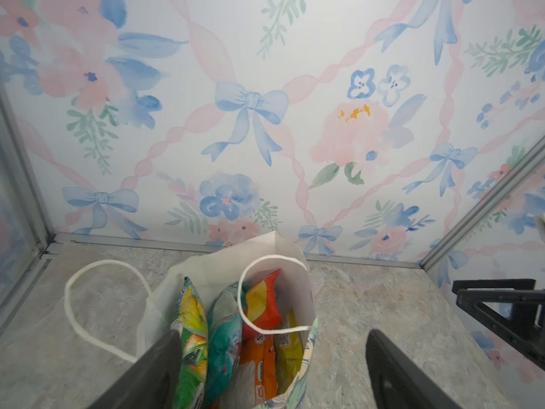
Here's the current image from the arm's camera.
Which of these two is further from the camera: the surface at column 423, row 340, the surface at column 122, row 172? The surface at column 423, row 340
What distance separates the surface at column 439, row 343 from the camera (cm)? Round it. 62 centimetres
Which of these is closer to the viewer: the surface at column 504, row 41 or the surface at column 281, row 16? The surface at column 281, row 16
Can you estimate how far the surface at column 55, row 107 is from the surface at column 439, row 343 (cm)? Round it. 102 centimetres
Estimate how far from the lens the surface at column 353, row 90 is. Use cm. Round it. 48 centimetres
